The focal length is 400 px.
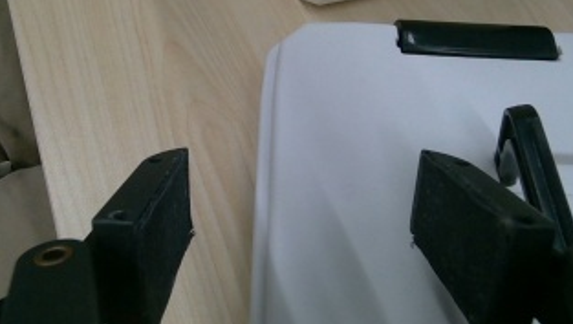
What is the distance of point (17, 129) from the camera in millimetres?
306

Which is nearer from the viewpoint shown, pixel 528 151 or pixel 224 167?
pixel 528 151

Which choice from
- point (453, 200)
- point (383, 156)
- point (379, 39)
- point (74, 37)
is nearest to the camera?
point (453, 200)

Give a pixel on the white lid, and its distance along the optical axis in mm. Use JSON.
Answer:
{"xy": [352, 165], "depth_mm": 145}

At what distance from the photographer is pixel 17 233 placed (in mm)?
245

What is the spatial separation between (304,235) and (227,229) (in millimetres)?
40

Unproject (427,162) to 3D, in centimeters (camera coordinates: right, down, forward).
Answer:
(3.4, 0.0, 9.8)

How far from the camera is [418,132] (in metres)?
0.15

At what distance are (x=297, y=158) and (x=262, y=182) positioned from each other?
1.7 cm

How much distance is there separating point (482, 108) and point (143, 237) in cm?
14.0

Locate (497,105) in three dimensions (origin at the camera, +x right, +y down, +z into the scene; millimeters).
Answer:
(83, -22, 160)

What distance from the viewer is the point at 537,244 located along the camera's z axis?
70 mm

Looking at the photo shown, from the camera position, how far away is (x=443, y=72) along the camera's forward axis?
0.17m

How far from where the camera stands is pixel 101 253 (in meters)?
0.07

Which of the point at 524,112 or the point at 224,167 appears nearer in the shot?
the point at 524,112

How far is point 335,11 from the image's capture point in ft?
0.69

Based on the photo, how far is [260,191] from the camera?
0.15 metres

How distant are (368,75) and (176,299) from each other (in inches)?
4.52
